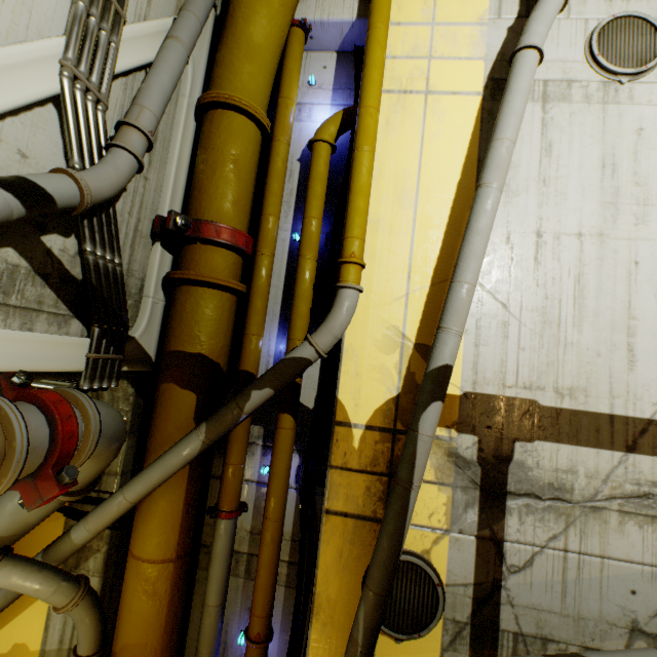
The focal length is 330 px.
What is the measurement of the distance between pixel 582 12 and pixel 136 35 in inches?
198

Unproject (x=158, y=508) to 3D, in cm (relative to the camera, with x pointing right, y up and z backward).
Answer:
(-180, -191, -348)

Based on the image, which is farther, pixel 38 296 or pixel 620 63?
pixel 620 63

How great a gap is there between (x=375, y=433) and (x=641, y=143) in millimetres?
4401

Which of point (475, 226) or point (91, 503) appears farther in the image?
point (91, 503)

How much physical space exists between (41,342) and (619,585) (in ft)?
18.5

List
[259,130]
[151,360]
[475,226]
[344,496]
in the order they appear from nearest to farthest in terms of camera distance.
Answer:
[475,226], [344,496], [151,360], [259,130]

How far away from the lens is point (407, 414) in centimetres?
359

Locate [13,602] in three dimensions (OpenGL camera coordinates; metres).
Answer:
(-3.35, -2.91, -3.49)

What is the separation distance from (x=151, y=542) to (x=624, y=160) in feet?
21.7

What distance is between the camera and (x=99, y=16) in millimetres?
2676

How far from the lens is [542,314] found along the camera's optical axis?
3568mm

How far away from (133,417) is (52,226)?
7.64 ft

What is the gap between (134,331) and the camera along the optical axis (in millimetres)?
3617

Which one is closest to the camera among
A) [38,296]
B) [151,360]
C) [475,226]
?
[38,296]

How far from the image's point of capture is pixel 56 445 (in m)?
2.15

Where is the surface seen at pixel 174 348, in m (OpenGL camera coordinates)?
(-1.73, -0.22, -3.68)

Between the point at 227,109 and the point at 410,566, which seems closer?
the point at 410,566

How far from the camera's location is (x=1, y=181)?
1.97m

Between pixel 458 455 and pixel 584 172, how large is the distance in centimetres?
345

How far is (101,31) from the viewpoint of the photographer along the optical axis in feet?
8.98

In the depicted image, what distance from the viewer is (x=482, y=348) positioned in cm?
359

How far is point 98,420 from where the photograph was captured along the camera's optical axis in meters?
2.47
